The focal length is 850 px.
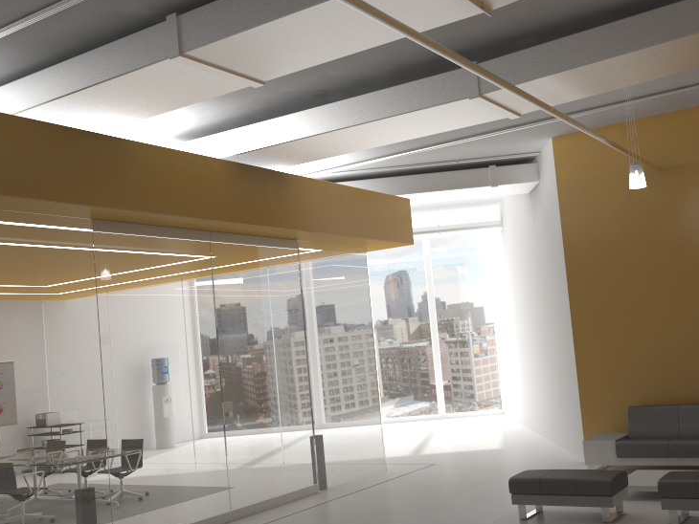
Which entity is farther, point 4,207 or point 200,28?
point 4,207

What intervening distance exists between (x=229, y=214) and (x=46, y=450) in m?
3.17

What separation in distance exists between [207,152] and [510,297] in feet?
29.8

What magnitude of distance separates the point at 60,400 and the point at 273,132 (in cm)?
354

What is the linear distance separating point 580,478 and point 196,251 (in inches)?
184

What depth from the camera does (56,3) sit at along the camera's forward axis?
6.19m

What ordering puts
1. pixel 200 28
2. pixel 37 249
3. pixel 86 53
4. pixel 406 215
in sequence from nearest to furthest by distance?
pixel 200 28, pixel 86 53, pixel 37 249, pixel 406 215

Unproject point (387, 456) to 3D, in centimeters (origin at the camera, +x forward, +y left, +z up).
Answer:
(1380, -62, -319)

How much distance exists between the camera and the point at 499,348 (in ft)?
63.8

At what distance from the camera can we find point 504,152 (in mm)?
12696

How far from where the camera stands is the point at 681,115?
11.1 m

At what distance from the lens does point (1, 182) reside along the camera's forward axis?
22.5ft

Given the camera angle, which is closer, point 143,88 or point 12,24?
point 12,24

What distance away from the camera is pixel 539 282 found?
545 inches

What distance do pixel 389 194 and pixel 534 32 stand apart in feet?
15.9

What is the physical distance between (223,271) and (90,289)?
2.00 m

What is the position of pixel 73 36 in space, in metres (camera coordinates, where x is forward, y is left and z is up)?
(6.86, 2.23, 1.82)

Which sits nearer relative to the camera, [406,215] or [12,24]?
[12,24]

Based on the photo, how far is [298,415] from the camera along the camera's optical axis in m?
10.7

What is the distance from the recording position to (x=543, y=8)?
723 cm

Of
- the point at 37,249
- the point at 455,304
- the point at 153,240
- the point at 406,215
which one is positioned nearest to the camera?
the point at 37,249

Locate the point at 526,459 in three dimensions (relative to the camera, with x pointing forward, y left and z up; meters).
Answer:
(12.23, -2.55, -2.85)

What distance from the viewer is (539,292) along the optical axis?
13.9 m
